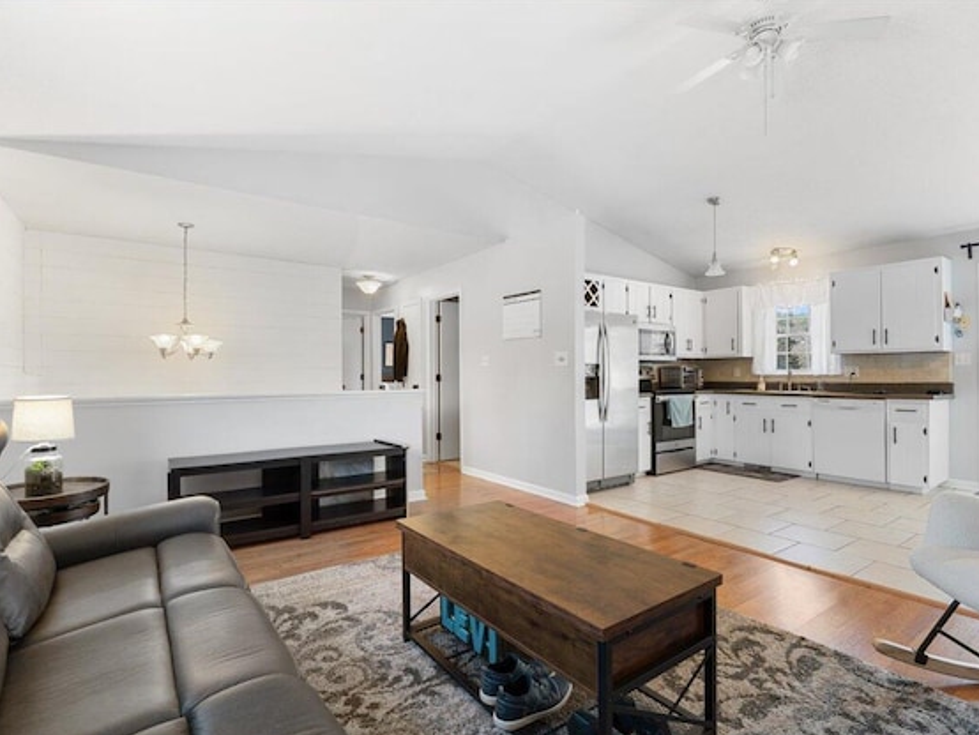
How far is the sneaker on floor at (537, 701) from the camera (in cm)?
169.9
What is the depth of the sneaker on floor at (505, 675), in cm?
176.1
